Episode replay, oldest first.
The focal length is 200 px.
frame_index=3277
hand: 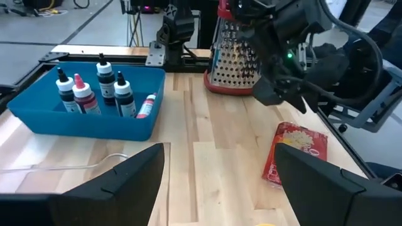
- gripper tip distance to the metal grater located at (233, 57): 41.3 centimeters
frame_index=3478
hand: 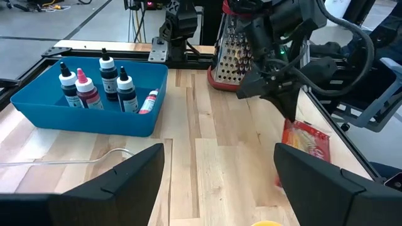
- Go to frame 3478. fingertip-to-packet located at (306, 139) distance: 34.8 centimeters
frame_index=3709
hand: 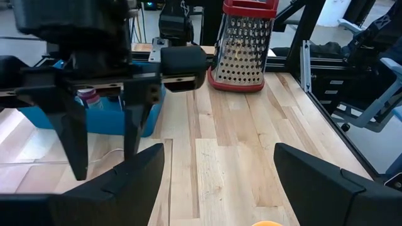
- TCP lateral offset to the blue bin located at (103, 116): left 18.5 centimeters
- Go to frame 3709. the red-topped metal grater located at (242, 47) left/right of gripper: right
